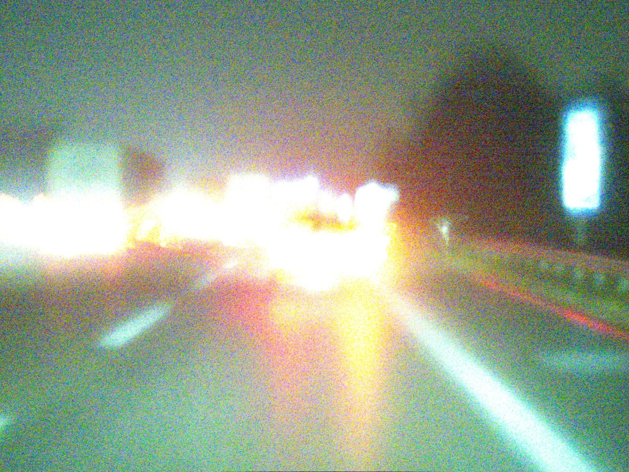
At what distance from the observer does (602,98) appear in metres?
31.7

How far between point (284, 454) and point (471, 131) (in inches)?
958

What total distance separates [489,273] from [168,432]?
23.6 meters

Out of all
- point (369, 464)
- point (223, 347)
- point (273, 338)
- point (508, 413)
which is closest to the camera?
point (369, 464)

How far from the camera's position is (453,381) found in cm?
1210

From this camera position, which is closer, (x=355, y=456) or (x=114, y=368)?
(x=355, y=456)

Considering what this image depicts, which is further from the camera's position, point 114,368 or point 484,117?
point 484,117

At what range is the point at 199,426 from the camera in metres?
9.43

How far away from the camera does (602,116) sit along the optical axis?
104 ft

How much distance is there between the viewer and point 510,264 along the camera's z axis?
32.2m

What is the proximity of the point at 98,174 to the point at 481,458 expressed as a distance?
3957 centimetres

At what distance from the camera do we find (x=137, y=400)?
10.7 metres

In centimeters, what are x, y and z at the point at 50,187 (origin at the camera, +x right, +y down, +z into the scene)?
(-915, -168, 4681)

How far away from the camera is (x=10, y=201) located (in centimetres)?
5657

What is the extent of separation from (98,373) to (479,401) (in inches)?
144

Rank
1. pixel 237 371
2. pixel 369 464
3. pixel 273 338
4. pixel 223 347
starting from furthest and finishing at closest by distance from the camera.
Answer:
pixel 273 338, pixel 223 347, pixel 237 371, pixel 369 464

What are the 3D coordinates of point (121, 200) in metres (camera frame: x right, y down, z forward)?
(-6.74, -1.22, 47.11)

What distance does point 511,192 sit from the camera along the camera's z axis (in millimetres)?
32095

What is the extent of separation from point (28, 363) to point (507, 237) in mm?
20097

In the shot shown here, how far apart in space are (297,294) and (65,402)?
12.0 m

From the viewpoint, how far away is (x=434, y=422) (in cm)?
982

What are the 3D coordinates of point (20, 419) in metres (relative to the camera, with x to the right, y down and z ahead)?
(-2.13, 1.33, 9.79)

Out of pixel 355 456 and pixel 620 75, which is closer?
pixel 355 456
